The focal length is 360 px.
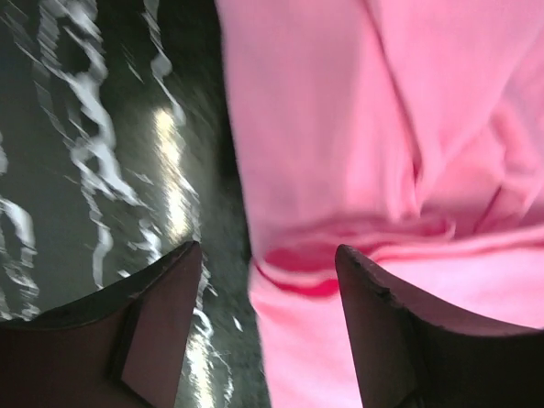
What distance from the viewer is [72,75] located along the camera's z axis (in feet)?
0.525

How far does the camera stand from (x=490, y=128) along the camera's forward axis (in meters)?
0.153

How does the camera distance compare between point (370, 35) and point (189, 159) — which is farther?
point (189, 159)

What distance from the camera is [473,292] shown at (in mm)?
194

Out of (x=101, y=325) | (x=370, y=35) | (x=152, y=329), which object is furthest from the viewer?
(x=370, y=35)

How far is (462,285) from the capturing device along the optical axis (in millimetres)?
192

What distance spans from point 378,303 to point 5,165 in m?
0.185

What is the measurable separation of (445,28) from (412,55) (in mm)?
16

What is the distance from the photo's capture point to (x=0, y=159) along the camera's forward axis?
0.174 meters

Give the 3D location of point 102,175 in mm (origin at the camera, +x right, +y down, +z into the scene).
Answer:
(-85, -14, 179)

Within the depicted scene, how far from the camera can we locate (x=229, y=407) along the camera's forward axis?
248 millimetres

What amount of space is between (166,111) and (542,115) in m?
0.174

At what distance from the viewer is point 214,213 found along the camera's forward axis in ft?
0.617

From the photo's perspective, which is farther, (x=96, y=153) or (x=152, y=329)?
(x=96, y=153)

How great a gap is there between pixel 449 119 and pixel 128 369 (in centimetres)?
14.8

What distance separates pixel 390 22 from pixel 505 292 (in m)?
0.157

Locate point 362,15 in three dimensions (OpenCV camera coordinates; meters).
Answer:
(0.037, -0.077, 0.146)

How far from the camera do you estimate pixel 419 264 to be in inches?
7.20

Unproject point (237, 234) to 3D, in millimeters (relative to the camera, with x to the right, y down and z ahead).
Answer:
(-19, 16, 193)

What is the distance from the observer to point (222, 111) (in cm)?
16.8

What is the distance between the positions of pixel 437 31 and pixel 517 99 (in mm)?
50

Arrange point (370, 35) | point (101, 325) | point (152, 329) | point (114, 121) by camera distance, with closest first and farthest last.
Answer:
point (101, 325)
point (152, 329)
point (370, 35)
point (114, 121)

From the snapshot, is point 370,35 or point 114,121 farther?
point 114,121
